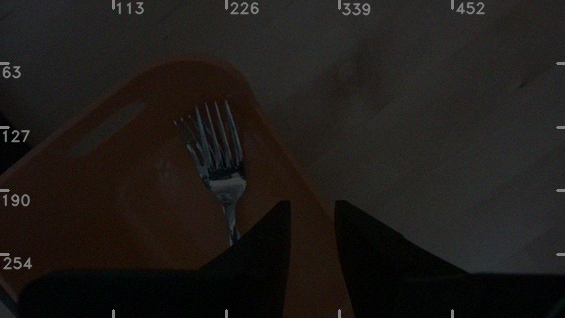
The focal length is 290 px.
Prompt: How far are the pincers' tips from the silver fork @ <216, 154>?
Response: Looks like 10.3 centimetres.

